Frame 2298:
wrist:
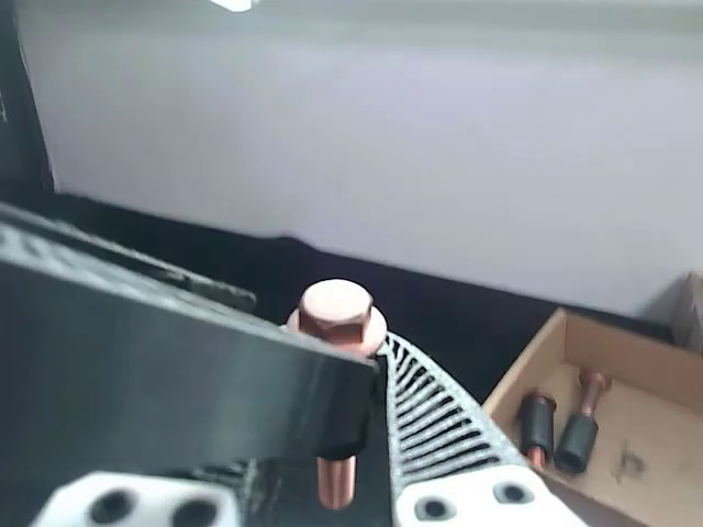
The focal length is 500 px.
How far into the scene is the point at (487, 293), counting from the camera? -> 19.9 inches
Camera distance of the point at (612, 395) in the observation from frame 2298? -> 13.8 inches
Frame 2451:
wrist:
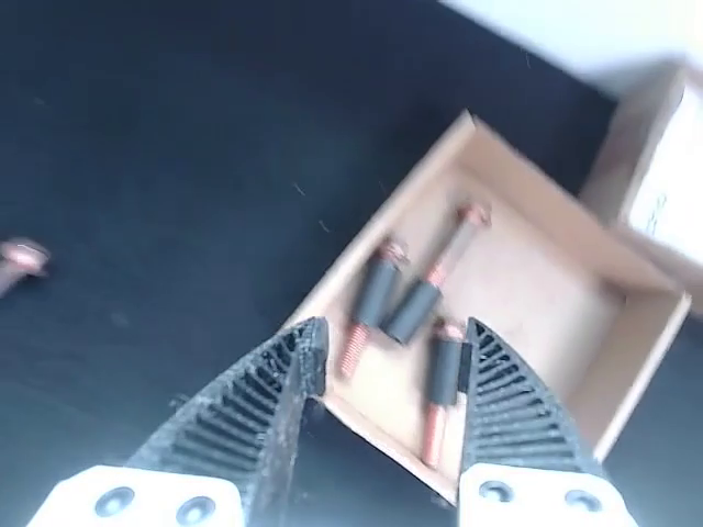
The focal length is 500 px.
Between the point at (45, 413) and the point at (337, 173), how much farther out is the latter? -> 2.0 inches
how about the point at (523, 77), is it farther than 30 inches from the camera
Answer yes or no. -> No
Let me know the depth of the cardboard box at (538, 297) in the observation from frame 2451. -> 11.7 inches
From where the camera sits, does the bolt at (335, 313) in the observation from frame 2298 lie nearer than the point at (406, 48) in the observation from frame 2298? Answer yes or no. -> Yes
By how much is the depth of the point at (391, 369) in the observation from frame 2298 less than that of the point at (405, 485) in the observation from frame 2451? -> 6.4 inches
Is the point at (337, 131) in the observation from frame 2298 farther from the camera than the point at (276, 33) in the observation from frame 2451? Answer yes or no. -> Yes
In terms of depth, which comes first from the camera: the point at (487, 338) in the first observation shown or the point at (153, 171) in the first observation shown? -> The point at (487, 338) in the first observation shown
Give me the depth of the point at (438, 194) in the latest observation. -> 11.8 inches
